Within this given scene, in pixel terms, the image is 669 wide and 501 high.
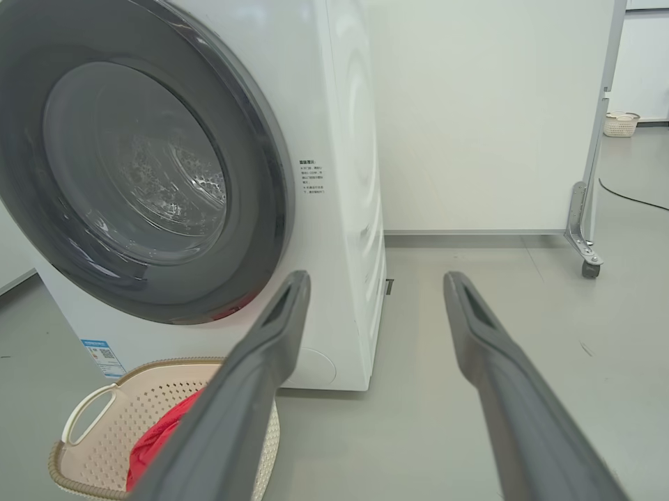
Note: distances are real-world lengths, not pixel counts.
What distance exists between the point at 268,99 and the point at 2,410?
0.964 meters

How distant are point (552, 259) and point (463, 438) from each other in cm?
72.9

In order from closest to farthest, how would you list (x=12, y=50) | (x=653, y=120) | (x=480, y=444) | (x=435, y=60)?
(x=12, y=50) → (x=480, y=444) → (x=435, y=60) → (x=653, y=120)

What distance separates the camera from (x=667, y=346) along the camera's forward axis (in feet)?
2.119

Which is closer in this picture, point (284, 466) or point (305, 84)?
point (305, 84)

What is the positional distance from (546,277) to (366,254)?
0.629m

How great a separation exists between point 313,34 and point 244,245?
0.917 feet

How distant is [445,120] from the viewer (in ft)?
3.198

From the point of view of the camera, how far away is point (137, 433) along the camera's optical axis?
60.8 centimetres

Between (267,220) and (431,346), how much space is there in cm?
51.5

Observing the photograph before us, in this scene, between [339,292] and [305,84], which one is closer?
[305,84]

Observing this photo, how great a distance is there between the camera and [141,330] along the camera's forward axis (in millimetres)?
683

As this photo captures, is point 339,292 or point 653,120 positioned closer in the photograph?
point 339,292

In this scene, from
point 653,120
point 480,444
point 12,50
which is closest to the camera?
point 12,50

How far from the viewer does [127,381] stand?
0.607m

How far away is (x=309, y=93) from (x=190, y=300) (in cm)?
36.3

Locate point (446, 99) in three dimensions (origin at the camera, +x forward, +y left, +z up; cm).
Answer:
(95.0, -31.1, 42.3)

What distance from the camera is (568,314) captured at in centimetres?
79.0

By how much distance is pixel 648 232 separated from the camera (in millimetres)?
1084

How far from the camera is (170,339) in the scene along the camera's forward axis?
0.680 metres

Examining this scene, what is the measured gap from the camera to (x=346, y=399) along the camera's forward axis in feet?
2.215

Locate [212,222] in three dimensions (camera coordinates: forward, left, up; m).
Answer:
(0.547, 0.191, 0.044)

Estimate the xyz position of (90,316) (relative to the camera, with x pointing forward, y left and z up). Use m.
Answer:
(0.696, 0.490, -0.134)
